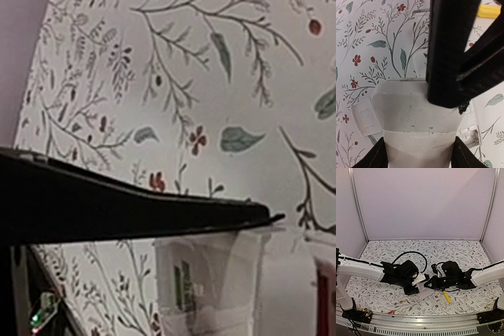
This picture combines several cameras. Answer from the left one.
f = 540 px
camera-to-spot at pixel 73,283 distance (millimetres) = 409
closer: the spot at pixel 19,218 or the spot at pixel 322,51 = spot at pixel 19,218
the spot at pixel 21,166 z-depth (millimetres) = 117
depth at the spot at pixel 109,166 (millimetres) = 370
more remote of the spot at pixel 120,129 and the spot at pixel 197,185 = spot at pixel 120,129
